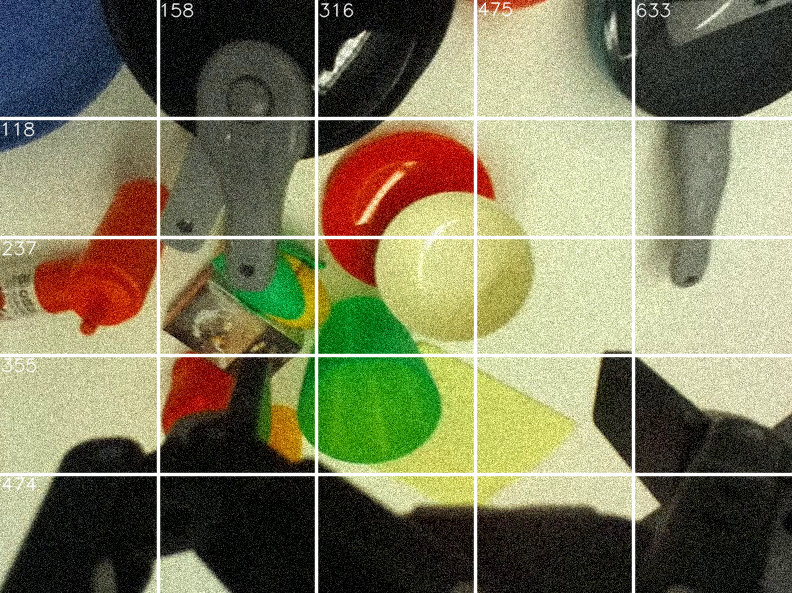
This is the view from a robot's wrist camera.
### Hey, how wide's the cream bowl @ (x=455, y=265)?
3.2 in

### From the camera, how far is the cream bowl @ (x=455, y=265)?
13.2 in

